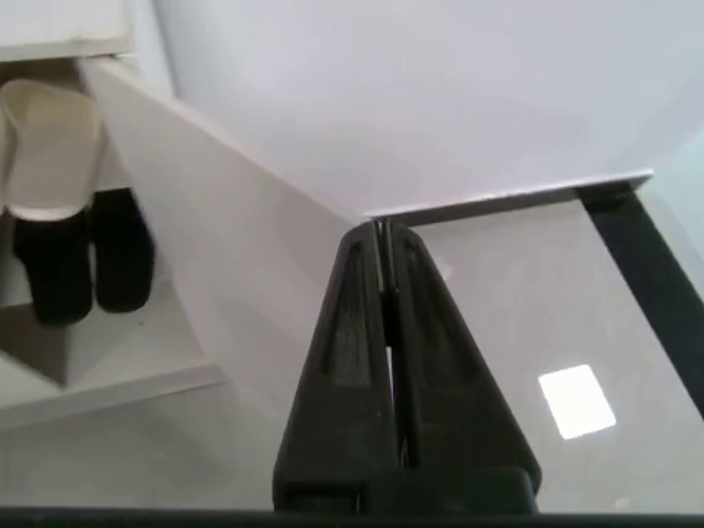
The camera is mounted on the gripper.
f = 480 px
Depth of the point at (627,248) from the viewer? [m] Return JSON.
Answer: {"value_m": 1.294}
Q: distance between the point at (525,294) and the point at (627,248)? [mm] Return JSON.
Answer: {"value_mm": 343}
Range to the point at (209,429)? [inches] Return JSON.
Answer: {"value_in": 38.9}
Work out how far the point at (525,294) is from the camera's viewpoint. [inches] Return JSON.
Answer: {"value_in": 47.2}
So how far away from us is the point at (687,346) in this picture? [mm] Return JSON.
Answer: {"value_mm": 1229}
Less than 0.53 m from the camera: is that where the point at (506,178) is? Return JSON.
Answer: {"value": false}
